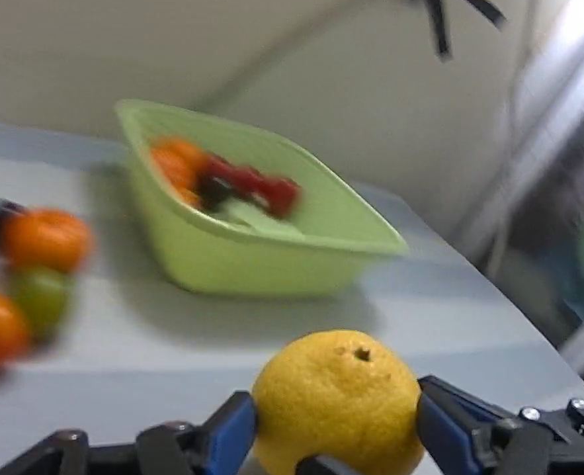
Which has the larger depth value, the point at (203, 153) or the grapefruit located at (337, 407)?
point at (203, 153)
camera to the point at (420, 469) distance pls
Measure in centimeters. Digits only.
21.9
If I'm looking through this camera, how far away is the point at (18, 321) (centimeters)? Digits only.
16.0
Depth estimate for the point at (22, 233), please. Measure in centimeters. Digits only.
18.9
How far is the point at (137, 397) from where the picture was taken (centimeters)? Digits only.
18.3
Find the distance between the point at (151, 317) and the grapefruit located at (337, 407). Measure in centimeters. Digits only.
13.0
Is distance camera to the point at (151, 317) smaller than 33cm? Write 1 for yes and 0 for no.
1
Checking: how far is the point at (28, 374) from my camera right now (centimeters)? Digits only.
16.4
